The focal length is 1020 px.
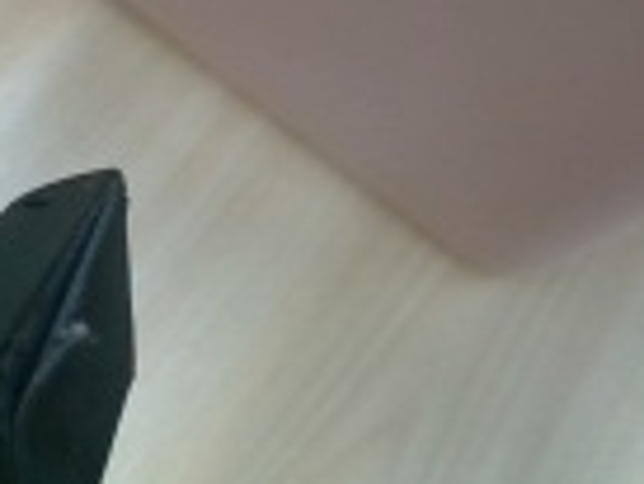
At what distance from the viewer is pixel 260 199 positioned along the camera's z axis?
24.0 centimetres

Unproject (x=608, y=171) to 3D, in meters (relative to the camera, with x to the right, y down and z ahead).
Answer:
(0.049, -0.012, 0.175)

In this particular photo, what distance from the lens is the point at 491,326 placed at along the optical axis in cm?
24.7

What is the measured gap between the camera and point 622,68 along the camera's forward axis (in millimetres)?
148

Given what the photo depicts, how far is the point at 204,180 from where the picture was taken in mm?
238

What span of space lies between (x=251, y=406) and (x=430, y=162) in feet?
0.220

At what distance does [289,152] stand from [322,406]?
6.0 cm

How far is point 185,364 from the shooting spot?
8.92 inches

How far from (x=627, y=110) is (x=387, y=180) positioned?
8.3cm

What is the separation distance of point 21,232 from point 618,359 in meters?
0.193

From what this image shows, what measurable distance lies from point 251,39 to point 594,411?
0.120 meters

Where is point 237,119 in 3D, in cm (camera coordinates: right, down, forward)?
(-2.0, -3.0, 24.4)

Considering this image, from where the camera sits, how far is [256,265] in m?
0.236

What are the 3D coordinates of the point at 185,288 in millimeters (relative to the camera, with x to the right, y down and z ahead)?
(-31, 10, 231)

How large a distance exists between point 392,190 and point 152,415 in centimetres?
7.4

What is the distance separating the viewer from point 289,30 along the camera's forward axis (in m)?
0.203

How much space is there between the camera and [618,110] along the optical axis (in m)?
0.158

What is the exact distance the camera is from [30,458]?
0.244 ft
